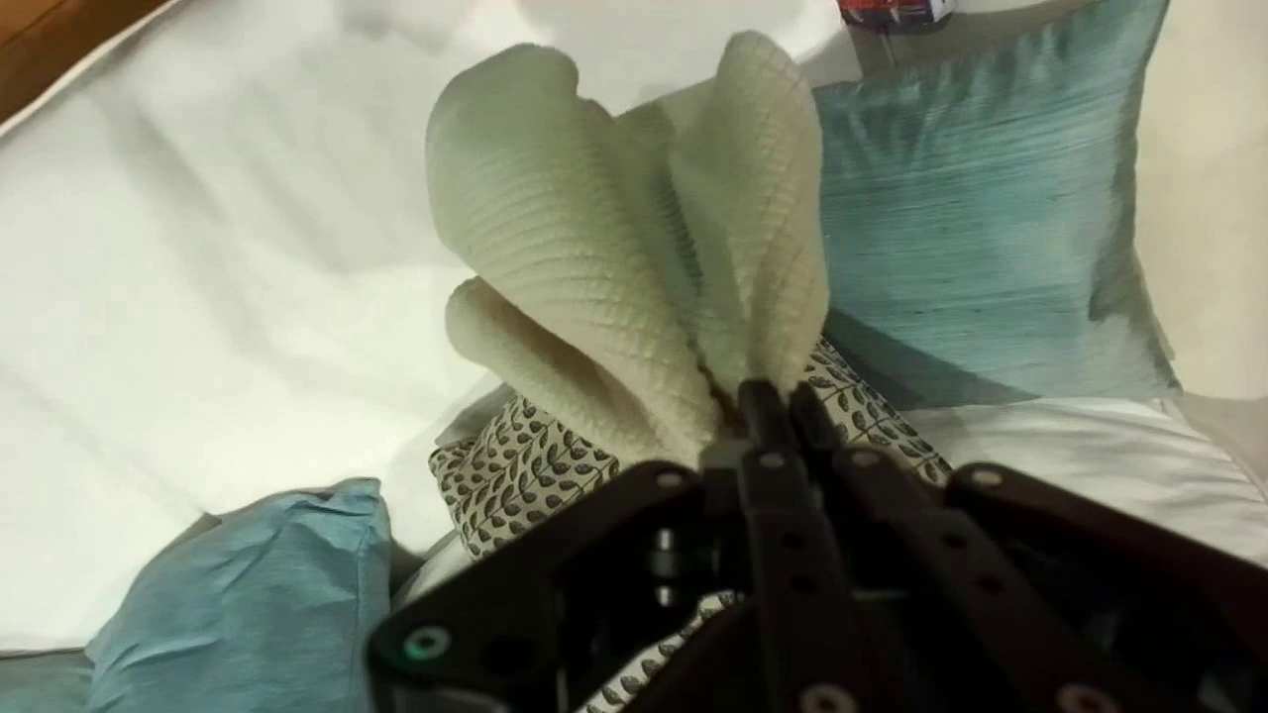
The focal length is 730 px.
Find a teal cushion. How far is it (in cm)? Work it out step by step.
Pixel: (993, 313)
Edges: (991, 47), (1006, 401)
Size in the image = √((1006 - 991)² + (401 - 47)²) = 354 px
Actual size ≈ 29.2 cm
Depth = focal length × actual size / size in the image = 730 × 29.2 / 354 = 60.2 cm
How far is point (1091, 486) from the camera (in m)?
0.68
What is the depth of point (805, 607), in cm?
8.5
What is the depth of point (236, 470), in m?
0.85
